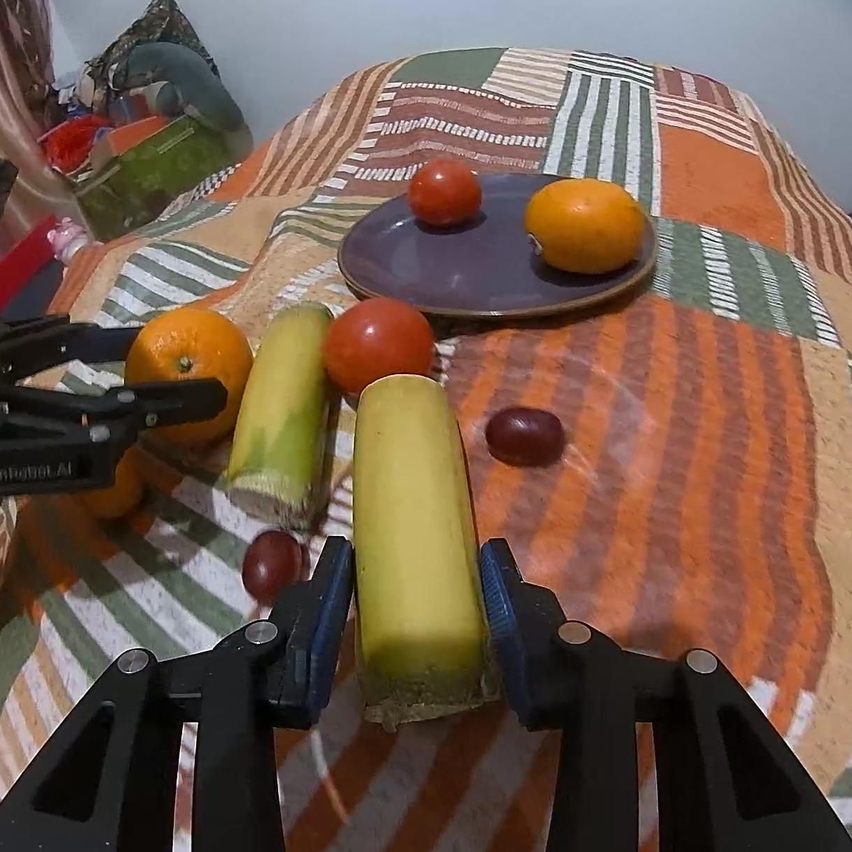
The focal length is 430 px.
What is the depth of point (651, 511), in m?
0.13
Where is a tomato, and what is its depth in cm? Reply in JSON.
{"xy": [380, 338], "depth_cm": 16.4}
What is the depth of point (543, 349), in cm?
17.4
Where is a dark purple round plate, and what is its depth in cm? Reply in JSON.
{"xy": [481, 268], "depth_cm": 22.8}
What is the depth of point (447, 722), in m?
0.10
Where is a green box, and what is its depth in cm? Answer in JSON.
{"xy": [131, 189], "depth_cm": 99.8}
